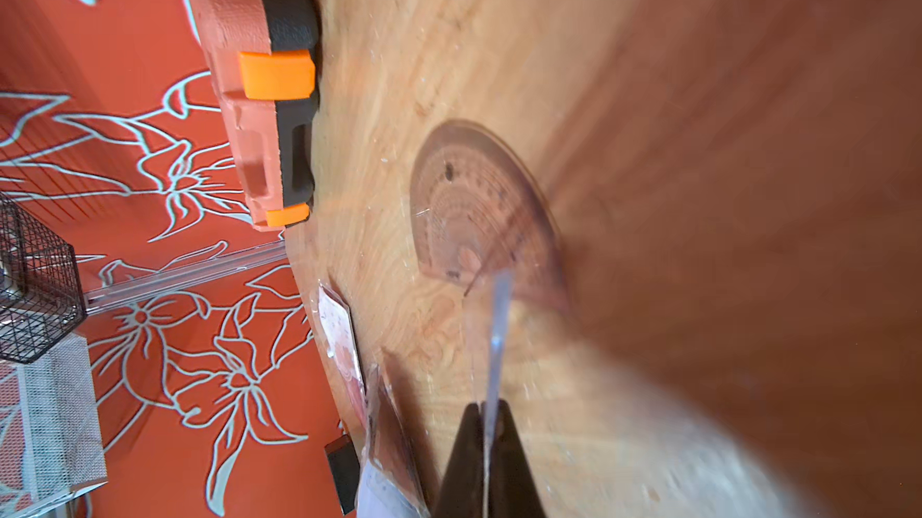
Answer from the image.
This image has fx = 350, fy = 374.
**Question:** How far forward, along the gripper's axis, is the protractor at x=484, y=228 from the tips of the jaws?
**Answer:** 4.6 cm

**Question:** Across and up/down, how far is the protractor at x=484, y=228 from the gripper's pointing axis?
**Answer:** left 0.3 cm and up 3.1 cm

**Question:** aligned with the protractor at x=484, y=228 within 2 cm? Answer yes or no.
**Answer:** no

